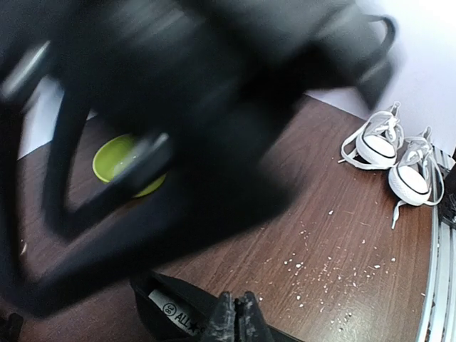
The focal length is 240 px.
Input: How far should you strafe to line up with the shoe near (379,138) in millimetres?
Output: right 279
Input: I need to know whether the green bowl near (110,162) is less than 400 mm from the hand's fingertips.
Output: yes
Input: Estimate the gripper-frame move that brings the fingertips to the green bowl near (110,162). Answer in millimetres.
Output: left 190 / down 26 / forward 243
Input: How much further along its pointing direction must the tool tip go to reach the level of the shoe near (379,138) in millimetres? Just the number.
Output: 342
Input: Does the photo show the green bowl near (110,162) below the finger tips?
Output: no
